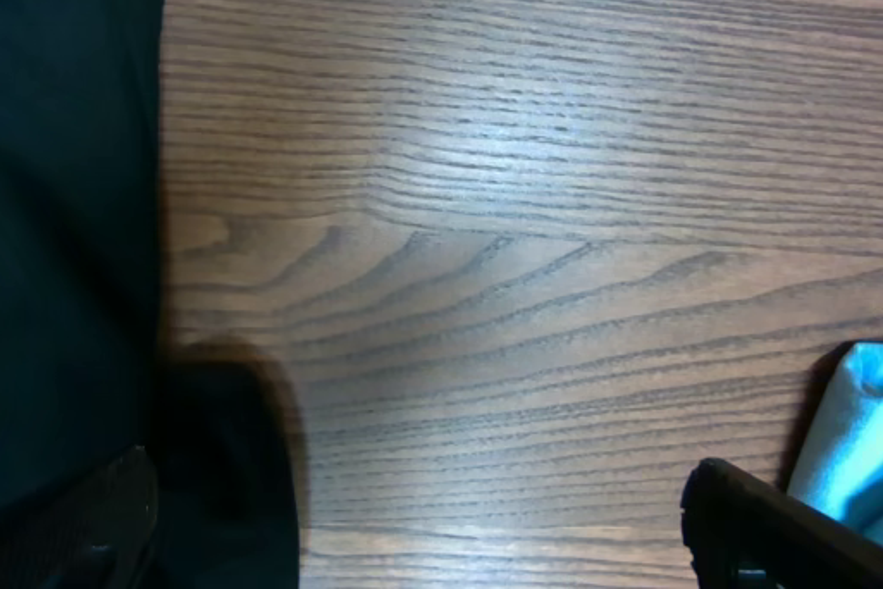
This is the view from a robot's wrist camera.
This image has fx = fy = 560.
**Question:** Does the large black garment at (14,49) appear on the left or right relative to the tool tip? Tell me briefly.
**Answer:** left

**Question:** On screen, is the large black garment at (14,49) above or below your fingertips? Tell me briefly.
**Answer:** In the photo, the large black garment at (14,49) is above the fingertips.

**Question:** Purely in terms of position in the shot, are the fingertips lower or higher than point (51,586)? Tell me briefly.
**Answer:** In the shot, the fingertips appear higher than point (51,586).

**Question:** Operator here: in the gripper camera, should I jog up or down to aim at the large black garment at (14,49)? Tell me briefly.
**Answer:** Move the hand up.

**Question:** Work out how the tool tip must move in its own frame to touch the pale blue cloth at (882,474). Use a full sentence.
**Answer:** It's 175 millimeters to the right, 87 millimeters down and 87 millimeters forward in the gripper's frame.

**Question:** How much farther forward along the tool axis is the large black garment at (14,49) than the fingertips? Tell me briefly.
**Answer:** Something like 108 millimeters.

